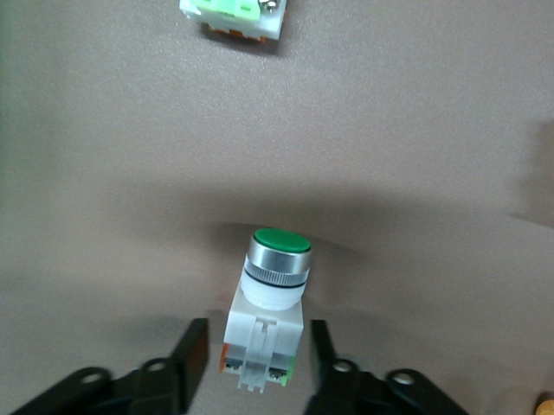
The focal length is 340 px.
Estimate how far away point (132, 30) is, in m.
0.140
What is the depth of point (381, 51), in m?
0.140
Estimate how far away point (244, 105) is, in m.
0.146
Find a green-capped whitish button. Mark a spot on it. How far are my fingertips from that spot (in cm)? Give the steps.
Where the fingertips would meet: pixel (258, 337), depth ≈ 16.4 cm
Green-capped whitish button: pixel (280, 239), depth ≈ 14.5 cm
Forward = object depth − fingertip depth = 14.5 − 16.4 = -1.9 cm
Right of the fingertips ≈ 1.0 cm
Down from the fingertips ≈ -5.0 cm
Total distance = √(forward² + right² + down²) = √((-1.9)² + 1.0² + (-5.0)²) = 5.4 cm
